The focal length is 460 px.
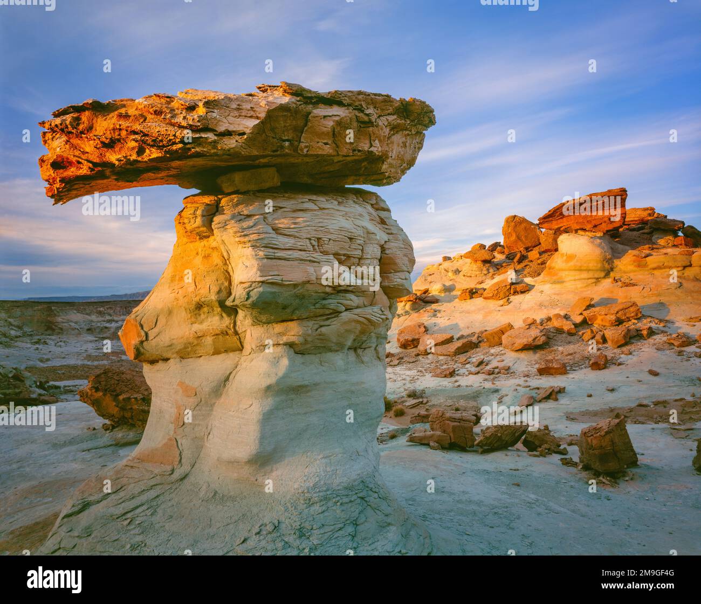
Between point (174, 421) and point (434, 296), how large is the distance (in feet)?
70.6

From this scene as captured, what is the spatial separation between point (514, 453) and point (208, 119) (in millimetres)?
8153

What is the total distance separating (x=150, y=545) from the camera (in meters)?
4.46

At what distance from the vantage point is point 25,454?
359 inches

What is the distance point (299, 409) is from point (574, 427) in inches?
328

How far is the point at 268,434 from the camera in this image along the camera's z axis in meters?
4.65

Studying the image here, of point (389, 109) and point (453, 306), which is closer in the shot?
point (389, 109)

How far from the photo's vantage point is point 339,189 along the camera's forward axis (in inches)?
216

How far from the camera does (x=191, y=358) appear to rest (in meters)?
5.43

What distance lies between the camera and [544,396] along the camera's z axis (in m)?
13.1

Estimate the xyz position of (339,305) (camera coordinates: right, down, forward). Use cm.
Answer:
(-11, 4, 487)

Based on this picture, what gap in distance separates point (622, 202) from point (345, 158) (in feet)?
76.5

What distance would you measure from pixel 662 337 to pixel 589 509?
12.2 meters

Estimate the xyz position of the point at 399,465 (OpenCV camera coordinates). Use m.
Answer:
(0.87, 2.90, 8.15)

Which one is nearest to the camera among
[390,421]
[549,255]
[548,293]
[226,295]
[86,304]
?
[226,295]

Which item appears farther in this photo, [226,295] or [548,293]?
[548,293]

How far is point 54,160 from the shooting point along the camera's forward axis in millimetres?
4441

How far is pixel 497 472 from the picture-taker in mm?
7906

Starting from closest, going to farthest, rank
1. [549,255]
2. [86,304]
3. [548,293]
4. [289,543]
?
[289,543] → [548,293] → [549,255] → [86,304]

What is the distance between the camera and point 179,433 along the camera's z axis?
17.5 ft

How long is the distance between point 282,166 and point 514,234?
25.3m

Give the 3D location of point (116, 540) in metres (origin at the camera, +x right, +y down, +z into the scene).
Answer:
(-2.32, 2.36, 4.55)

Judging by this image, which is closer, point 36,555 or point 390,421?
point 36,555
